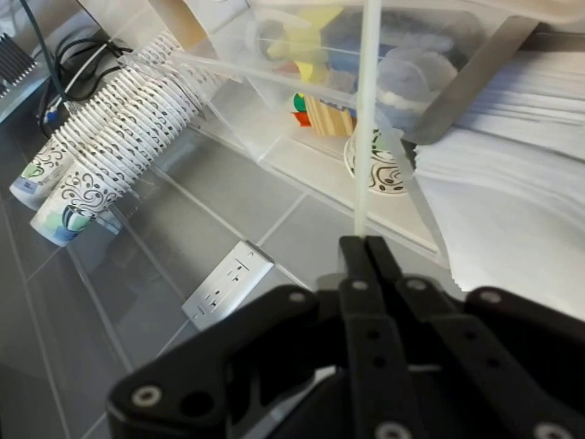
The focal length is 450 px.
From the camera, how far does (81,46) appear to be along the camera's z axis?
131.7 centimetres

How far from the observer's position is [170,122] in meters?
0.683

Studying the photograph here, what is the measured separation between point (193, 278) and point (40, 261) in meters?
0.419

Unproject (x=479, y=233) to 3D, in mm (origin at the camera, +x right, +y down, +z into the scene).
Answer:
(113, 9, 274)

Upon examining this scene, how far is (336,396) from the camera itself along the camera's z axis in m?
0.087

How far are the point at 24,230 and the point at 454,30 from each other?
0.940 meters

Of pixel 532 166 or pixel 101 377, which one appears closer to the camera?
pixel 532 166

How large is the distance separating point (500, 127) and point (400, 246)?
0.704 ft

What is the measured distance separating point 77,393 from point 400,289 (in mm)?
593

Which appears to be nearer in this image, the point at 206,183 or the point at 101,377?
the point at 101,377

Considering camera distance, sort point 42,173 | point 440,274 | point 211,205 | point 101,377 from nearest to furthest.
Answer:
point 440,274 < point 101,377 < point 211,205 < point 42,173

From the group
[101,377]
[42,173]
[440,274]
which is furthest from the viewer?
[42,173]

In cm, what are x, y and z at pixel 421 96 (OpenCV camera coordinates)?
(9.0, -8.6, 31.5)

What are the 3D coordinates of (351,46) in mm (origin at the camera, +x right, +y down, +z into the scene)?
(48, -142, 367)

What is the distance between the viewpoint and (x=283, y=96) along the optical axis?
58.7cm

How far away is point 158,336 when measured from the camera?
1.847ft

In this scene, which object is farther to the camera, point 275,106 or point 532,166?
point 275,106

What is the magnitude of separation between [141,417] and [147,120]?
64.5 cm

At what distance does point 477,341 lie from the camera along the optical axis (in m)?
0.096

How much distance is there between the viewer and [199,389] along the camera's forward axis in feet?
0.285

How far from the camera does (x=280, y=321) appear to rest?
4.28 inches

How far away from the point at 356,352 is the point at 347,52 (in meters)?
0.322

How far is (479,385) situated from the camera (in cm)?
8.3
